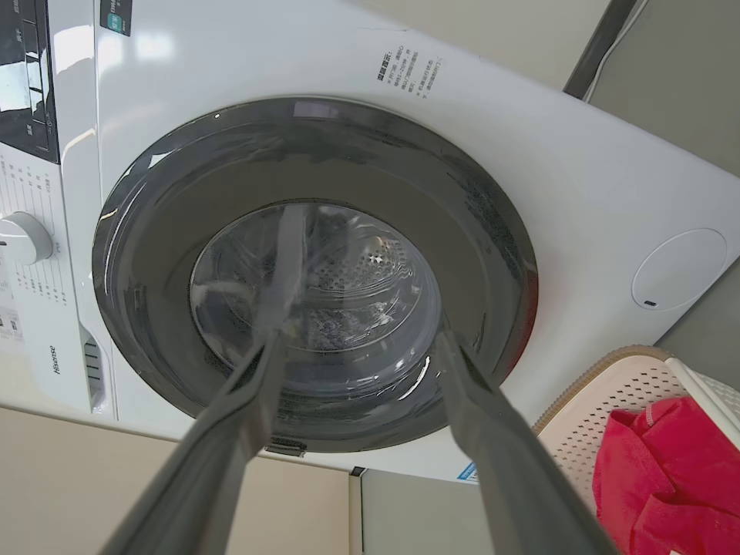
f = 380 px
Tell me the distance from the viewpoint to the basket at column 634, row 386. Give it in centimetres.
=> 42.7 centimetres
Tell me the distance from the viewpoint to the dial at column 25, row 238. Give it in centimetres.
=> 35.7 centimetres
Tell me the distance from the viewpoint to the red cloth at column 681, row 478. Give it in centimetres.
=> 38.3 centimetres
Tell me the distance from the viewpoint to the point at column 565, row 106. Give it in centimetres.
=> 32.0 centimetres
